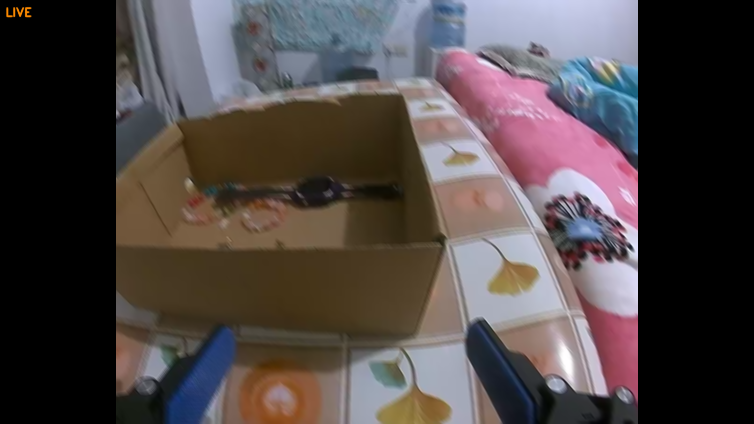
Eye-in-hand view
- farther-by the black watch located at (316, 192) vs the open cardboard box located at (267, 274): 7 in
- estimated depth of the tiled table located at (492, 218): 11 in
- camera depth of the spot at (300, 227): 12 in
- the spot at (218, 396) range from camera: 6 in
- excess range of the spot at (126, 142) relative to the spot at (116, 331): 35 in
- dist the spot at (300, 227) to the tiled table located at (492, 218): 8 in
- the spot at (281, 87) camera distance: 80 in
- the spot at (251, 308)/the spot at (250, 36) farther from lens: The spot at (250, 36)
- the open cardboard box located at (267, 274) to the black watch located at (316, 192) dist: 7 in
